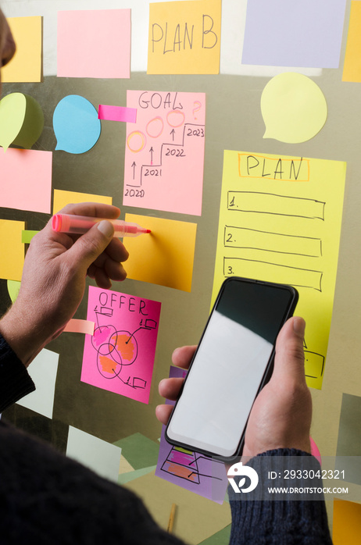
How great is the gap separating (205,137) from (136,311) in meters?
0.26

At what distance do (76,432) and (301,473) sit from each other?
428mm

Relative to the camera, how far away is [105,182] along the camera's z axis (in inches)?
24.2

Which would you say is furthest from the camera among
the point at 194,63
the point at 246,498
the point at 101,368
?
the point at 101,368

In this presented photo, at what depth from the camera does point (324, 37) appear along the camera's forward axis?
0.44 metres

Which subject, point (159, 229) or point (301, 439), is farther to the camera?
point (159, 229)

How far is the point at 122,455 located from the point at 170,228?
348mm

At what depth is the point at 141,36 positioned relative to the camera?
1.80 ft

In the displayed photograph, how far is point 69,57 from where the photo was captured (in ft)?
2.01

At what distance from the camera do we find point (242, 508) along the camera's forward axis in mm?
367

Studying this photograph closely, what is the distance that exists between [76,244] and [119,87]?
22 cm

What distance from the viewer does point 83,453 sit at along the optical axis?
69cm

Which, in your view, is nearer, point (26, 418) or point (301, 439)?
point (301, 439)

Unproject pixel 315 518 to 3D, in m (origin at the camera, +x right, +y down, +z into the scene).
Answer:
(0.10, 0.19, 0.33)

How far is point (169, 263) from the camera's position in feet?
1.89

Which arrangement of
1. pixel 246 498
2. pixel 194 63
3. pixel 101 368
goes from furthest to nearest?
1. pixel 101 368
2. pixel 194 63
3. pixel 246 498

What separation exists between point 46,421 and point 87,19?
621 millimetres

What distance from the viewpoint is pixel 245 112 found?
49 centimetres

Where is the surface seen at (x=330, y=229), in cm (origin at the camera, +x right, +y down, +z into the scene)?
(16, -5, 46)

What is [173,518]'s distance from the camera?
0.58 metres

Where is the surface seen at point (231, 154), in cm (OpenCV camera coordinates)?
(6, -14, 51)

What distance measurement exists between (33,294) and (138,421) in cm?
24

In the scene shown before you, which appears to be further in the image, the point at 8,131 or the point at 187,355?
the point at 8,131
